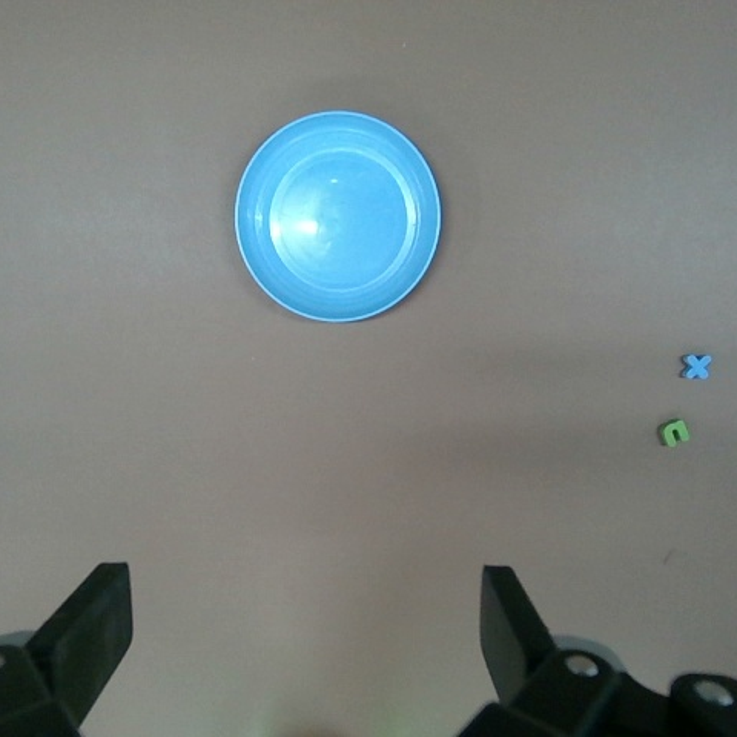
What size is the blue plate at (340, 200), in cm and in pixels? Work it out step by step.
Actual size ≈ 19.8 cm
Opposite edges: (337, 112), (337, 321)
Size in pixels = 321 - 112 = 209 px
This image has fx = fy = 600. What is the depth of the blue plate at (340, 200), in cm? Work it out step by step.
Depth = focal length · actual size / size in pixels = 600 · 19.8 / 209 = 56.8 cm
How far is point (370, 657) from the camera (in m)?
0.671
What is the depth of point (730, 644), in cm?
65.6
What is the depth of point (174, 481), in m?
0.645
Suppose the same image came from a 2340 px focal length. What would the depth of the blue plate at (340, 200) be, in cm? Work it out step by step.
Depth = focal length · actual size / size in pixels = 2340 · 19.8 / 209 = 221.7 cm
